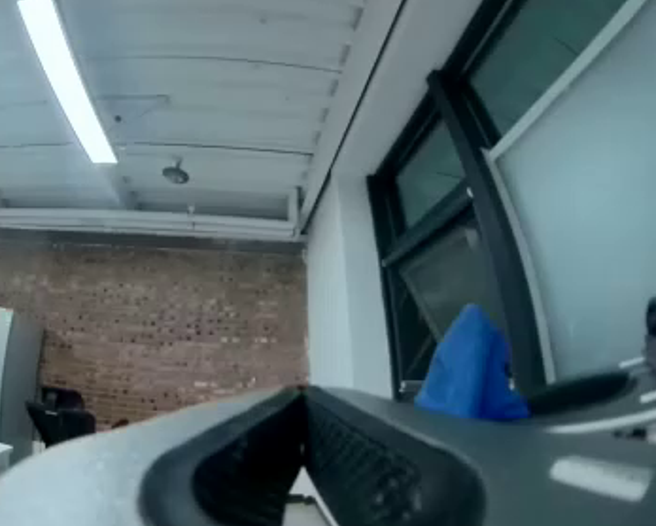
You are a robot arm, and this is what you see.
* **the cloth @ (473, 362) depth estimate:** 5.6 in
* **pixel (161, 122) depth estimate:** 64.4 in
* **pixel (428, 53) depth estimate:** 45.6 in
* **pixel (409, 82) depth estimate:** 51.9 in
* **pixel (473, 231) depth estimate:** 47.6 in
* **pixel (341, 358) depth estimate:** 67.8 in
